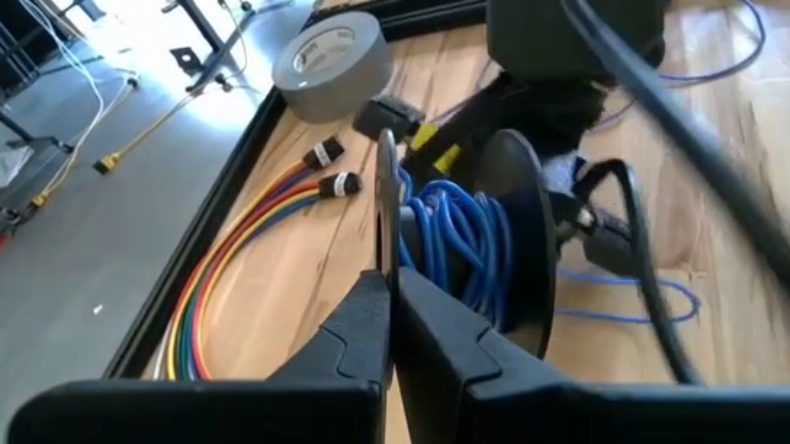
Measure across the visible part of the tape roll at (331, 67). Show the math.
Physical size ≈ 12.6 cm
Edges: (283, 94), (385, 42)
Size in the image = √((385 - 283)² + (94 - 42)²) = 114 px
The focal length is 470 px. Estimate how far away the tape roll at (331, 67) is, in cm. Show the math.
Distance = focal length · physical size / size in the image = 470 · 12.6 / 114 = 51.9 cm
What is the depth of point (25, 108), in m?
3.927
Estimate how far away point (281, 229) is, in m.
0.455
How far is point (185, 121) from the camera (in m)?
2.589
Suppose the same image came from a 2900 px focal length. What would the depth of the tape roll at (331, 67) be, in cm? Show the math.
Distance = focal length · physical size / size in the image = 2900 · 12.6 / 114 = 320.5 cm
